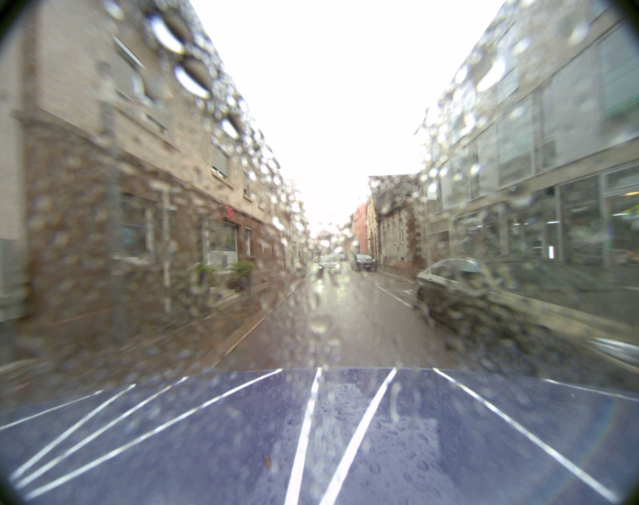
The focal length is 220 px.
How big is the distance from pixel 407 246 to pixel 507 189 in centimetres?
1113

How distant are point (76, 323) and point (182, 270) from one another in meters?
2.55

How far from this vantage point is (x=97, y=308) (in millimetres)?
3713

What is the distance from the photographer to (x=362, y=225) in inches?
1663

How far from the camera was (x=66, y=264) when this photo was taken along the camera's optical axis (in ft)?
10.9

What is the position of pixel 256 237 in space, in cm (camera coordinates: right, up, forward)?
(-345, 92, 1198)

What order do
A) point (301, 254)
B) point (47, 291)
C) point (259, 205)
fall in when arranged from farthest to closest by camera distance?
point (301, 254)
point (259, 205)
point (47, 291)

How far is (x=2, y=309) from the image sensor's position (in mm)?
2745

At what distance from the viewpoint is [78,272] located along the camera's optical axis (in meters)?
3.46

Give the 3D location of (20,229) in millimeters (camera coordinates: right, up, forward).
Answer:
(-3989, 332, 2983)

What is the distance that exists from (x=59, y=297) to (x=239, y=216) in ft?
23.2

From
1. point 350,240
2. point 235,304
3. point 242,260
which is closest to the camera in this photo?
point 235,304

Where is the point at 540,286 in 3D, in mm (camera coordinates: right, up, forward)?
(3835, -554, 3913)

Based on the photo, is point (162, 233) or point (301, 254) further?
point (301, 254)

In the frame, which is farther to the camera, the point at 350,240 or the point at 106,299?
the point at 350,240

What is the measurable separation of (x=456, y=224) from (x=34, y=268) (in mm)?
13076

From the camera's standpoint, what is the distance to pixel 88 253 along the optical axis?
11.9ft

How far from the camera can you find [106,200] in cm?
346

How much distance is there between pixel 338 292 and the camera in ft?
32.6

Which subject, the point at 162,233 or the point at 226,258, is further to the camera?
the point at 226,258

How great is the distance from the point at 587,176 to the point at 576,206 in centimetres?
76

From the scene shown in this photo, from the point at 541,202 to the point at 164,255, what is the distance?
10765 millimetres

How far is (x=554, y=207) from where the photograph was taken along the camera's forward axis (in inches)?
260
